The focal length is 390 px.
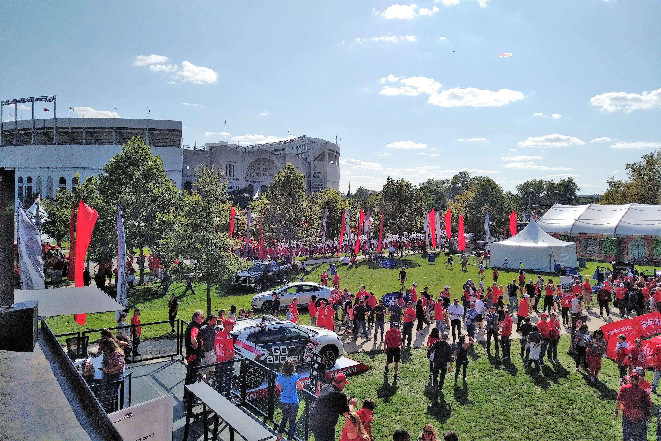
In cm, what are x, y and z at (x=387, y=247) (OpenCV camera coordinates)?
(730, 345, 4906)

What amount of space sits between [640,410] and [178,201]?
23.8 m

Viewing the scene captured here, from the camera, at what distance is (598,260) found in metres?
40.8

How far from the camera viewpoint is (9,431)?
1.75 m

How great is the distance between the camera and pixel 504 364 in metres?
11.2

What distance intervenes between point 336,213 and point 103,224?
2576 centimetres

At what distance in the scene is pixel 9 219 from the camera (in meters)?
2.44

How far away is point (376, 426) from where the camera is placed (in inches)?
305

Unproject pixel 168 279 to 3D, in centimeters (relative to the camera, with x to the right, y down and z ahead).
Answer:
(-944, 343, 2250)

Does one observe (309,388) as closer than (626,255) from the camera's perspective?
Yes

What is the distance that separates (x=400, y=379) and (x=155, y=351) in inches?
278

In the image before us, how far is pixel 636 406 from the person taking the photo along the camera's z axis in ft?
22.6

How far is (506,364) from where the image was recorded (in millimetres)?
11148

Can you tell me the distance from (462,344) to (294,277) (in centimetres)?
1832

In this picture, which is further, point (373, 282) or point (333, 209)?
point (333, 209)

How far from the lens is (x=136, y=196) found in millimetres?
23453

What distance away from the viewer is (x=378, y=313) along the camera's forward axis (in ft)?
42.6

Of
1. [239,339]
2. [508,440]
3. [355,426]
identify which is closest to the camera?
[355,426]

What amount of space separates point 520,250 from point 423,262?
27.5 ft

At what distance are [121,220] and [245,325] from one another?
20.6 feet

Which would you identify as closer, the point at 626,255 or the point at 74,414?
the point at 74,414

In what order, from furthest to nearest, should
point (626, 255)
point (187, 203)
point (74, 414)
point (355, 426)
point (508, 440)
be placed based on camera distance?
point (626, 255) > point (187, 203) > point (508, 440) > point (355, 426) > point (74, 414)

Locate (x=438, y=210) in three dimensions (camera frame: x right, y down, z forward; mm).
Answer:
(11729, -1071, 41969)
